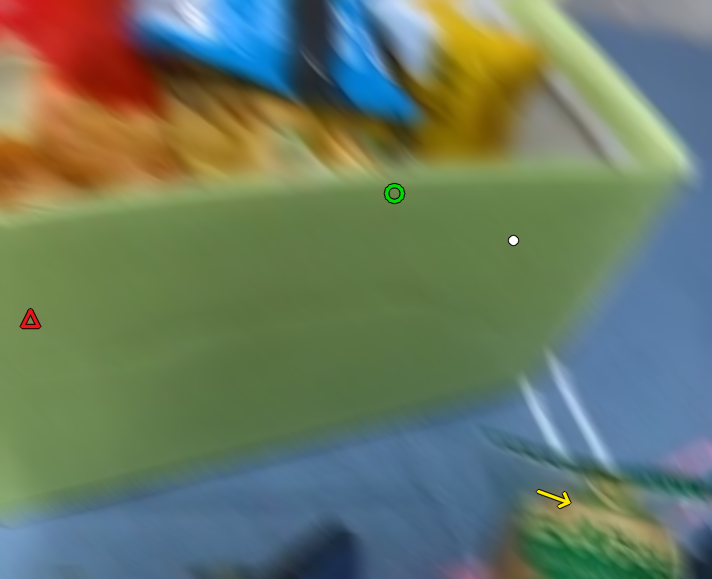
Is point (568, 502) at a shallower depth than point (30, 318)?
no
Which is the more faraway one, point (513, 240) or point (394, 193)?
point (513, 240)
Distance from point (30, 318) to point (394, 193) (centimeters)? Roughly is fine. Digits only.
6
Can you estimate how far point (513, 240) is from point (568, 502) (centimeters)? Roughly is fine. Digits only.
7
